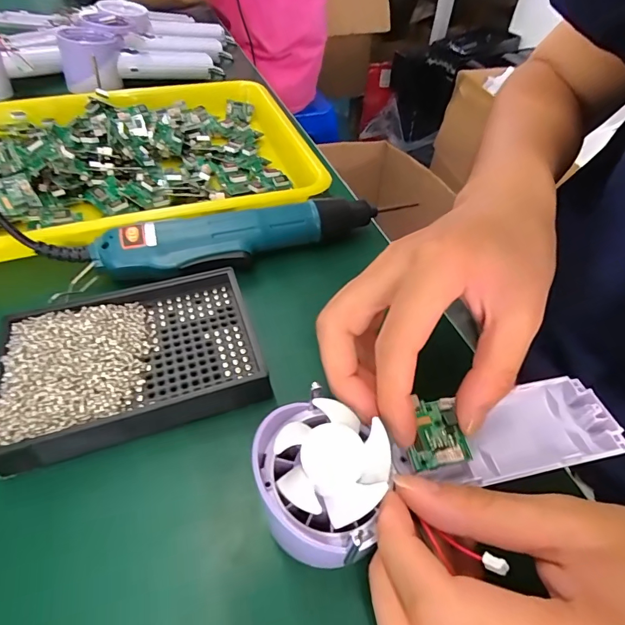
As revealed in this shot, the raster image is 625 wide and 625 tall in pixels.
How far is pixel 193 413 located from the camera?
0.707ft

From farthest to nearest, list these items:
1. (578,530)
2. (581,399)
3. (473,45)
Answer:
(473,45)
(581,399)
(578,530)

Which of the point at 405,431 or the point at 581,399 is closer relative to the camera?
the point at 405,431

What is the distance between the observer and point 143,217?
0.960ft

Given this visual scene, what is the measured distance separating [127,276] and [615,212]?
31.1 cm

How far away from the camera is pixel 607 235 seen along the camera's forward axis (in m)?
0.248

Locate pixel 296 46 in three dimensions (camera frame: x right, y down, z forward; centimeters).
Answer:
(-3.7, -60.7, 89.6)

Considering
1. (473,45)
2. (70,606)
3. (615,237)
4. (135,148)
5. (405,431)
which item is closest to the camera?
(405,431)

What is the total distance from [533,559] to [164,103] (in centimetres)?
50.9

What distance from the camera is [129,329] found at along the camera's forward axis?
0.786 ft

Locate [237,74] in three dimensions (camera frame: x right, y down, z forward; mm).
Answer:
(-109, -348, 574)

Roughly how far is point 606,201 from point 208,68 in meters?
0.498

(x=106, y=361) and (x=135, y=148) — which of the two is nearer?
(x=106, y=361)

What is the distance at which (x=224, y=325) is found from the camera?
0.823 ft

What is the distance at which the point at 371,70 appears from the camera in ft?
5.031

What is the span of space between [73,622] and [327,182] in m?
0.535

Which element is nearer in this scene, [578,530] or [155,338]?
[578,530]

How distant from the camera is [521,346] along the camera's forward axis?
7.40 inches

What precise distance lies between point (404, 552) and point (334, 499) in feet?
0.107

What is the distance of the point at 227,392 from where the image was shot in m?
0.213

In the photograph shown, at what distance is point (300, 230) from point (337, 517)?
20.1 centimetres

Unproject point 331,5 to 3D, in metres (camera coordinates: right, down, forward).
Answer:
(0.058, -0.937, 1.198)

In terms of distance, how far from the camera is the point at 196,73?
521 millimetres
